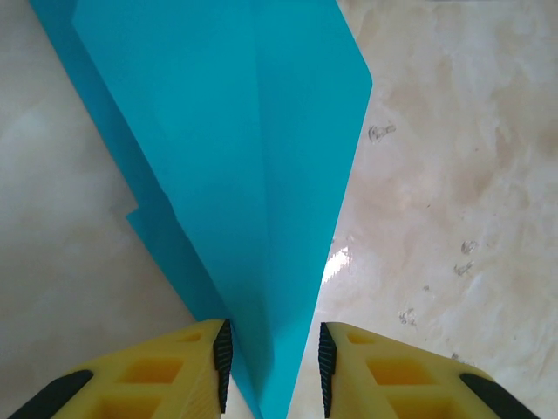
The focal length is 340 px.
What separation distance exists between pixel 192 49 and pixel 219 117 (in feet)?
0.07

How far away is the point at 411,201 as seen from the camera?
14.7 centimetres

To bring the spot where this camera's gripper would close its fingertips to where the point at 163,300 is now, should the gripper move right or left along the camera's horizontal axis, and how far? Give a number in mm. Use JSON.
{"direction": "left", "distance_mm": 35}

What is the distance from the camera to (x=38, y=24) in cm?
9.5

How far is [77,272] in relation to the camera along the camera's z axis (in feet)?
0.32

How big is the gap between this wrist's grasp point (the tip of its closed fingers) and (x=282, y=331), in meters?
0.03

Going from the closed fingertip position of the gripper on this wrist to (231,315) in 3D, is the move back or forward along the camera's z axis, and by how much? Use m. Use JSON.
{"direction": "forward", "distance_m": 0.020}

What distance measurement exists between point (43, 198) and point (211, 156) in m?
0.05

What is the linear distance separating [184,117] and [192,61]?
18 mm

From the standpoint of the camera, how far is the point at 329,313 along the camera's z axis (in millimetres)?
131

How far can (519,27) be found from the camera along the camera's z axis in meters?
0.17

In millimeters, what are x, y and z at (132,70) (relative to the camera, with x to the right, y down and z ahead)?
(-42, -42, 102)

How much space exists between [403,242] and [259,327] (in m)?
0.07

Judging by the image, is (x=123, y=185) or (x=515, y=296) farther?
(x=515, y=296)

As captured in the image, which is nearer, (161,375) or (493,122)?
(161,375)

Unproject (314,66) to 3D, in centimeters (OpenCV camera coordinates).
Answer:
(1.5, -5.4, 12.6)

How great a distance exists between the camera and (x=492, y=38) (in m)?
0.17

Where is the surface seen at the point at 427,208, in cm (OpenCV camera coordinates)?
(6.8, -0.2, 15.0)

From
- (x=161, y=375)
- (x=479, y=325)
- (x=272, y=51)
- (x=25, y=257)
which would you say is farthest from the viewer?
(x=479, y=325)

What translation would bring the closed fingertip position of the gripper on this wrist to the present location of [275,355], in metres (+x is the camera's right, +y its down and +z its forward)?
(0.000, 0.016, 0.026)

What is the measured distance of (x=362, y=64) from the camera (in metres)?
0.14

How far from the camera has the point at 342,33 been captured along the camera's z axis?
5.16 inches

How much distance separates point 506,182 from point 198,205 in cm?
15.4

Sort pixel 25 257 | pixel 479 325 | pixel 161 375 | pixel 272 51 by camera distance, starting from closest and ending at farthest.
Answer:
pixel 161 375, pixel 25 257, pixel 272 51, pixel 479 325

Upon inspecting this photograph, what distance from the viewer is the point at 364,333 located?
82 mm

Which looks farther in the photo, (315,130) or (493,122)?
(493,122)

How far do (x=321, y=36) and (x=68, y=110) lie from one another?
0.296ft
